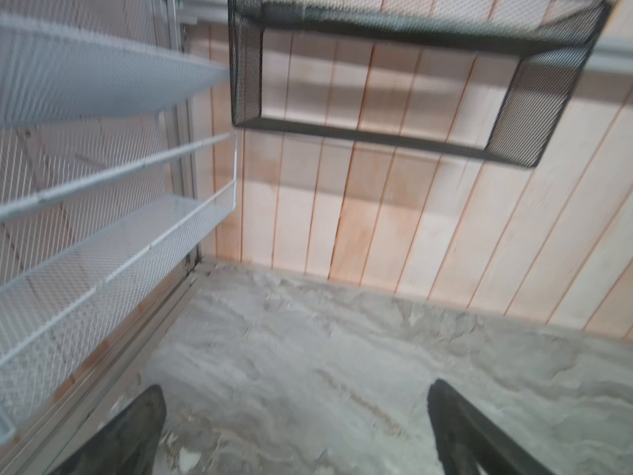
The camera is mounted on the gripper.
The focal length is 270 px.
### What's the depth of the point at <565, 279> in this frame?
50.6cm

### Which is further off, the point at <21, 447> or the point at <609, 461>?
the point at <609, 461>

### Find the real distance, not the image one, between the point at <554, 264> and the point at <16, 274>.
74.6cm

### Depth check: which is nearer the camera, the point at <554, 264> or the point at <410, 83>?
the point at <410, 83>

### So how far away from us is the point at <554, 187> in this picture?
44.8cm

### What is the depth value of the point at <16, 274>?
22.7cm

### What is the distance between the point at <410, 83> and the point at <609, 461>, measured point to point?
48.7cm

